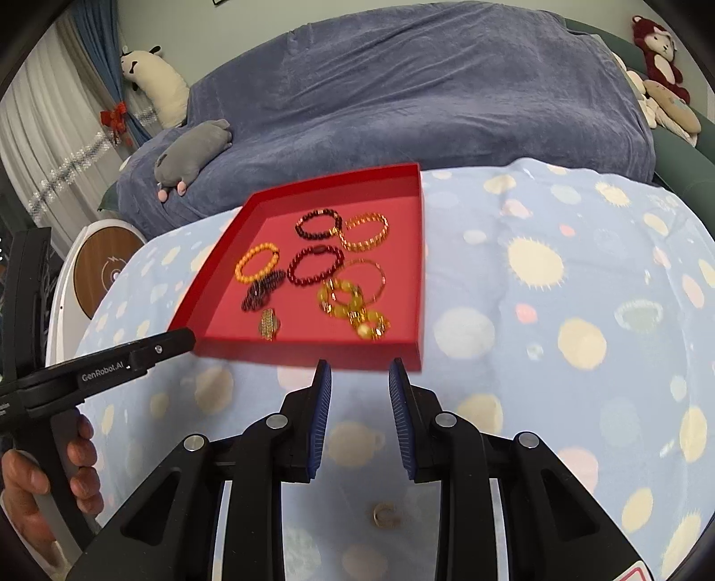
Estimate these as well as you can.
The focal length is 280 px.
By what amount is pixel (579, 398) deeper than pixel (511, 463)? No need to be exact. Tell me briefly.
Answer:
The additional distance from the camera to pixel (579, 398), beyond pixel (511, 463), is 3 in.
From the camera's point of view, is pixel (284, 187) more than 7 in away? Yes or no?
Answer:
Yes.
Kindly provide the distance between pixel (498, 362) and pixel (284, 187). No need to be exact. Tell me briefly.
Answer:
The actual distance between pixel (498, 362) and pixel (284, 187) is close to 13 in.
